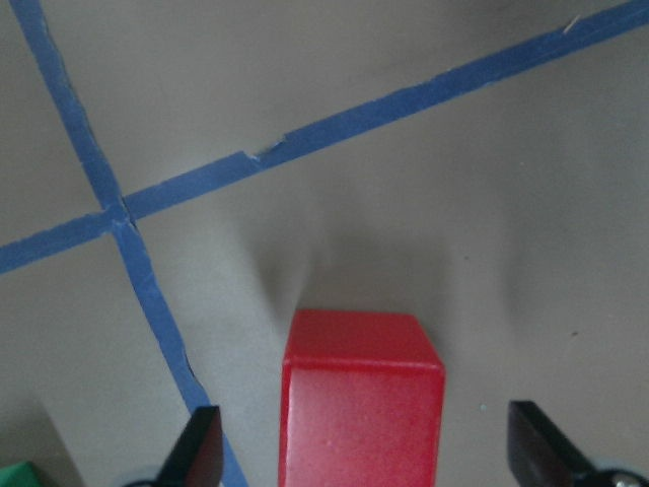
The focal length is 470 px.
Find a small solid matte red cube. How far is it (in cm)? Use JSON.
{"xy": [363, 372], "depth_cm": 14.1}
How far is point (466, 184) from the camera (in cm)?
17.9
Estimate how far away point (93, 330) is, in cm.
18.9
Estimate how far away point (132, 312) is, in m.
0.188
